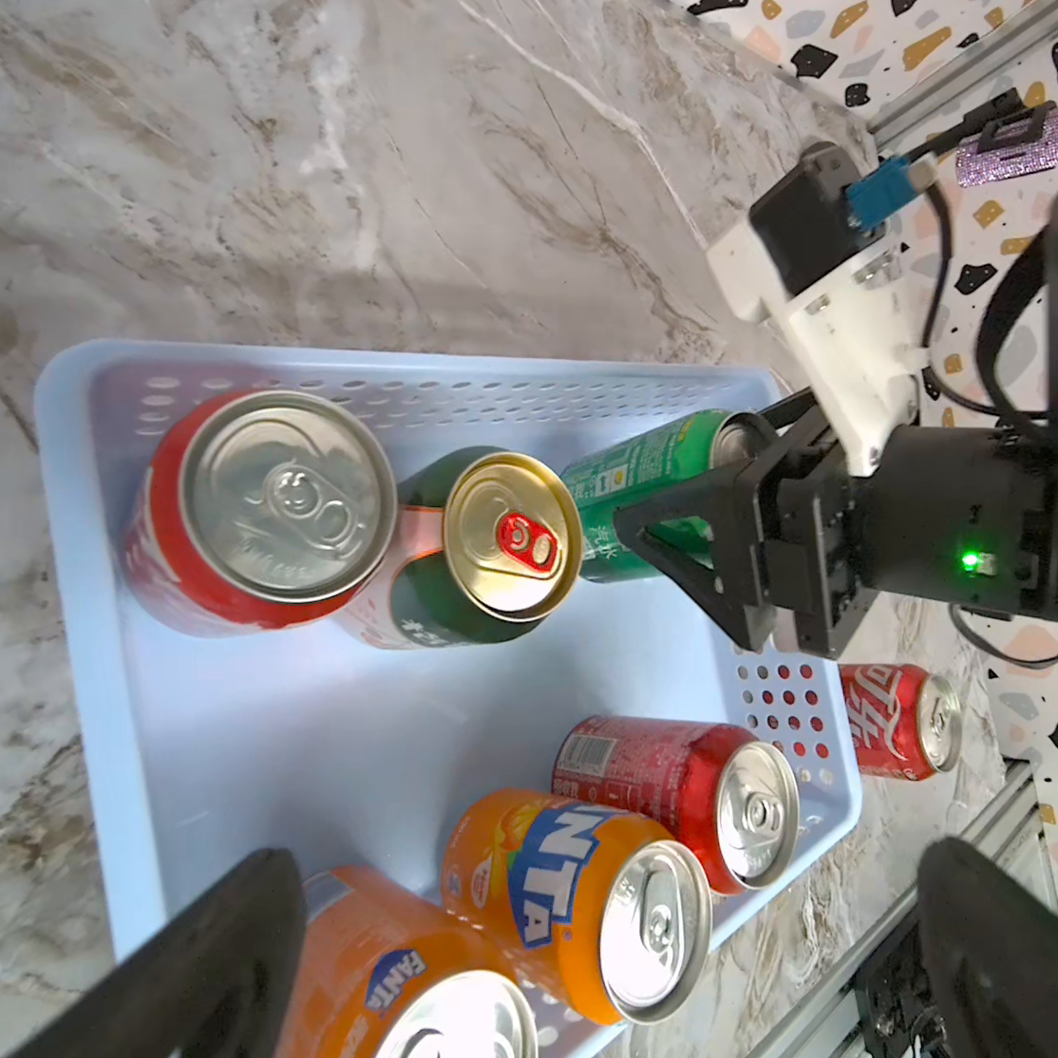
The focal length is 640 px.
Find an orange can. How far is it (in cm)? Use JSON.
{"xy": [577, 883], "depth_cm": 22.1}
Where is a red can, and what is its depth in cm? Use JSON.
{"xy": [698, 777], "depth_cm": 26.3}
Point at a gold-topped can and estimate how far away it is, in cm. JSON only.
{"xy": [482, 563], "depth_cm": 20.5}
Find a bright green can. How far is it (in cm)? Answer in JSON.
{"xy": [610, 480], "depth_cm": 28.9}
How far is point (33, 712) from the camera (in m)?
0.216
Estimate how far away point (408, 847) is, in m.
0.284
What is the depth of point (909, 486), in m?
0.207
